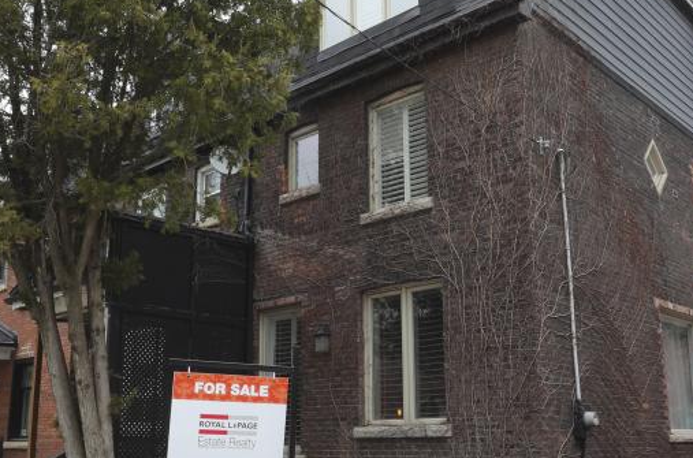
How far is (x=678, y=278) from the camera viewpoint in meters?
11.8

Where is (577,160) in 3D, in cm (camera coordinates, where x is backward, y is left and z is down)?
(-995, -292, -85)

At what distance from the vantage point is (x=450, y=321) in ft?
30.3

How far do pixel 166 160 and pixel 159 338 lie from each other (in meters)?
2.47

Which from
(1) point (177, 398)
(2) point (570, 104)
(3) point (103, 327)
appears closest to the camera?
(1) point (177, 398)

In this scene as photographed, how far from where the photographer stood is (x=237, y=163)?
912 centimetres

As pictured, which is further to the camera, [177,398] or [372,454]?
[372,454]

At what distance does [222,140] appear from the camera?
8.59m

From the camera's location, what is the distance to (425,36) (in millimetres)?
10281

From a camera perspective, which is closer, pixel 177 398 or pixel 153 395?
pixel 177 398

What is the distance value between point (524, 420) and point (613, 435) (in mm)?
1527

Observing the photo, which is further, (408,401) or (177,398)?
(408,401)

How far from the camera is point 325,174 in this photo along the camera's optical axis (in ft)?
36.7

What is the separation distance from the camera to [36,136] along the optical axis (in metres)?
7.91

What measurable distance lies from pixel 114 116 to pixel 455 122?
4.41m

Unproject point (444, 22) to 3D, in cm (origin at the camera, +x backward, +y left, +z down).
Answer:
(-992, -123, -259)

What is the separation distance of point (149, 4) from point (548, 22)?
5.10 m

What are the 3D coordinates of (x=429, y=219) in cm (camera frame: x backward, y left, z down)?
(-977, -104, -11)

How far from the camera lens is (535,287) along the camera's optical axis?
8.68m

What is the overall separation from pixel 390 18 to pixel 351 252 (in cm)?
344

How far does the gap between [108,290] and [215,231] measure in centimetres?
239

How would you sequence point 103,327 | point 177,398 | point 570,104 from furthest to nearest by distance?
point 570,104
point 103,327
point 177,398

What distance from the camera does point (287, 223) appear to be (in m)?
11.5
